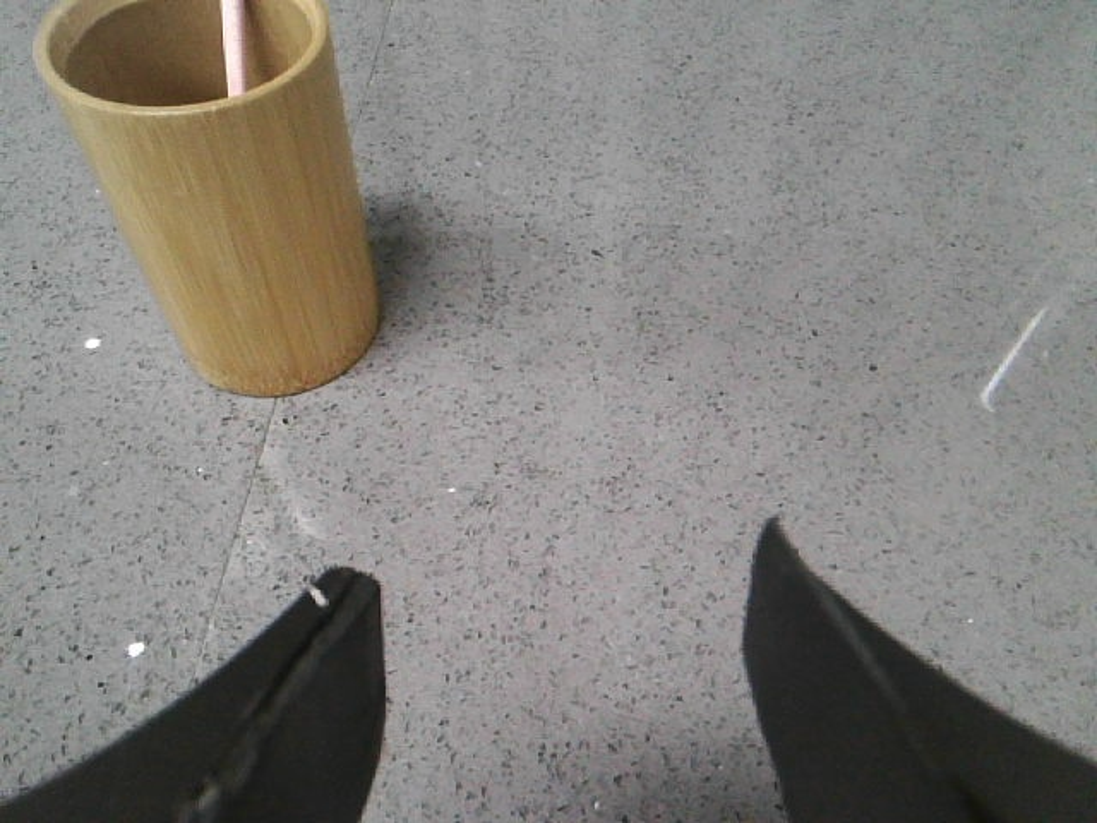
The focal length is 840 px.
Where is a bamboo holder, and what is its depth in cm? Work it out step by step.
Position in the image: (233, 198)
Edges: (113, 209), (353, 165)
Size in the image = √((353 − 113)² + (209 − 165)²) = 244 px
Actual size ≈ 7.4 cm
Distance from the camera = focal length × actual size ÷ size in the image = 840 × 7.4 ÷ 244 = 25.5 cm
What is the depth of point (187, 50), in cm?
28.5
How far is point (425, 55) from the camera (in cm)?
46.7
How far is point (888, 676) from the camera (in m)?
0.081
